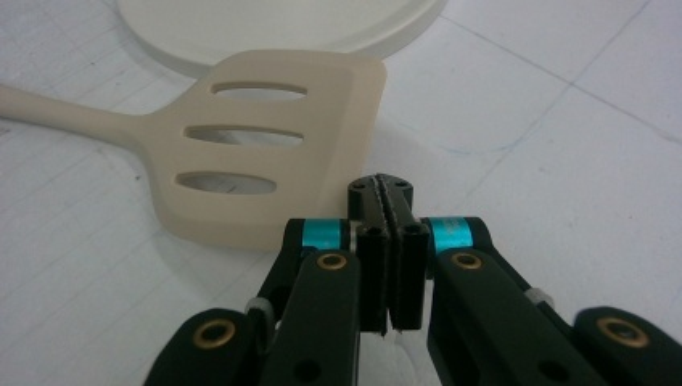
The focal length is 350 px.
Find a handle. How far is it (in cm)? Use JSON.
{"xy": [29, 108], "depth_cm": 17.0}
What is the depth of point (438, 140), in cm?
15.6
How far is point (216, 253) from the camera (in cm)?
13.6
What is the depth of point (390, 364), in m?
0.115
